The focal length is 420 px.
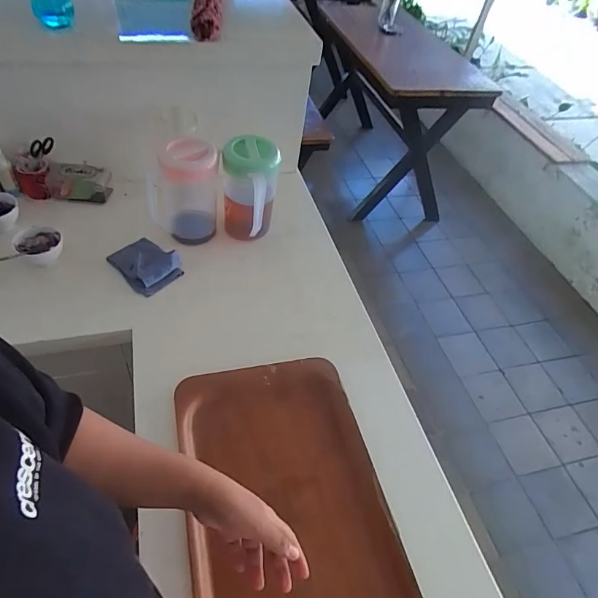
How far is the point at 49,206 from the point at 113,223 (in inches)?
7.69

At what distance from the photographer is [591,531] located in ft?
5.186

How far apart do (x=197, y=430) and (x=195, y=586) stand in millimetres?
231

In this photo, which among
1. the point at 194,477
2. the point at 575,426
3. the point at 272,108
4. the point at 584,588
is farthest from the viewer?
the point at 575,426

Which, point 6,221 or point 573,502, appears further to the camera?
point 573,502

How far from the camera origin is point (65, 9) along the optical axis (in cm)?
85.8

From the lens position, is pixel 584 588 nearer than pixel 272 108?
No

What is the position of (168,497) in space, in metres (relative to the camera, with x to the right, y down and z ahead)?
(-0.142, 0.215, 0.451)

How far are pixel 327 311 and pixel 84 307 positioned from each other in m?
0.561

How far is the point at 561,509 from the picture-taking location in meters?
1.610

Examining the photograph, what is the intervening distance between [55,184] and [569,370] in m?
2.275

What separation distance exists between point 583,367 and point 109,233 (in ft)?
7.294

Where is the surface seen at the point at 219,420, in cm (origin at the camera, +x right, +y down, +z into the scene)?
(-13.9, 21.2, 73.0)

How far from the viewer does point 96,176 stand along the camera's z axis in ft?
3.446

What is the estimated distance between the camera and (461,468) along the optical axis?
1669 millimetres

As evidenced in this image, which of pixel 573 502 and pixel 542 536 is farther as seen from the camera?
pixel 573 502

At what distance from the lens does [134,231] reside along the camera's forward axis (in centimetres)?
100.2

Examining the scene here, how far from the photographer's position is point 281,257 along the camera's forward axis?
3.389ft

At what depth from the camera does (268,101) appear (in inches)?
42.90

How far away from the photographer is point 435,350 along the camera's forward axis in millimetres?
2000

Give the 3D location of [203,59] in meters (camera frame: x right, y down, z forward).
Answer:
(-0.218, -0.546, 0.940)

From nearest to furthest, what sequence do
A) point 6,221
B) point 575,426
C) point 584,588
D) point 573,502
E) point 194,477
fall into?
point 194,477, point 6,221, point 584,588, point 573,502, point 575,426

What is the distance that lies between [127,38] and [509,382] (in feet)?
6.414
